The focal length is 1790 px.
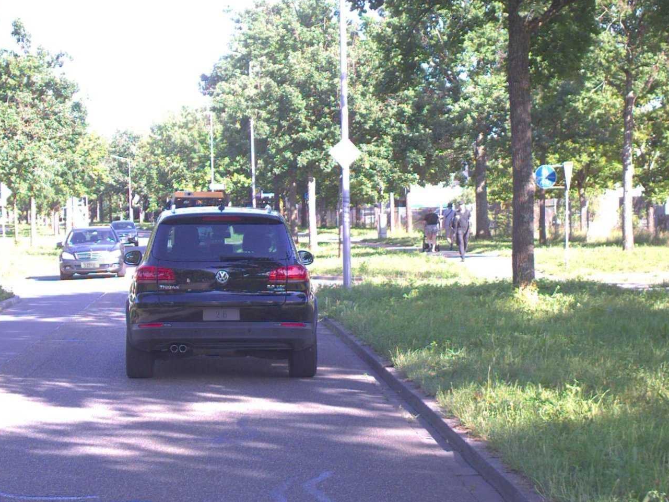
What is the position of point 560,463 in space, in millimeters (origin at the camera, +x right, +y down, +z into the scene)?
(1244, 1160, 9896)

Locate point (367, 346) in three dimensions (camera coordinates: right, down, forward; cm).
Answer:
(40, 113, 2143)

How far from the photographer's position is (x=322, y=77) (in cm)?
5322

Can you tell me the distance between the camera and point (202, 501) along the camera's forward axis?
981 cm

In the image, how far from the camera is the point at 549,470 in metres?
9.76

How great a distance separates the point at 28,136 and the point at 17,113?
1.41m

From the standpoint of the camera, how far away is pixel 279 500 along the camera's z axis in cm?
979

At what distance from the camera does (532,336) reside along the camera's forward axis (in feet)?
62.2

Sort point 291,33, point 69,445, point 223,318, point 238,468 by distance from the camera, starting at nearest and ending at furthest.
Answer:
point 238,468 < point 69,445 < point 223,318 < point 291,33

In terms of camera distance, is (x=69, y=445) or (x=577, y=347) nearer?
(x=69, y=445)

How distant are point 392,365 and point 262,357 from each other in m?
1.96

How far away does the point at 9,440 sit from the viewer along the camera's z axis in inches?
491

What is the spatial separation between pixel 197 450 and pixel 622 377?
392cm

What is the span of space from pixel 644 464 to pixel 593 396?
3.02m

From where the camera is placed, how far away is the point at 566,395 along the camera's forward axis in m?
13.0

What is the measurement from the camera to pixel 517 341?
1834 cm

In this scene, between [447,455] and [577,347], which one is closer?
[447,455]

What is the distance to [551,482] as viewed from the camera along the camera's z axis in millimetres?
9461

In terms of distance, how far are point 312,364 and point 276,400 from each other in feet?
4.40

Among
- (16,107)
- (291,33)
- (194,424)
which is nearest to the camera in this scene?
(194,424)

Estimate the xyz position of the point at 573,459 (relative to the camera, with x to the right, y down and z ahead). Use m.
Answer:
(1.32, 1.15, 9.95)

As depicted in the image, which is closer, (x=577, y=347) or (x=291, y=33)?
(x=577, y=347)

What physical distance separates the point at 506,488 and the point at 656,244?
4835 cm
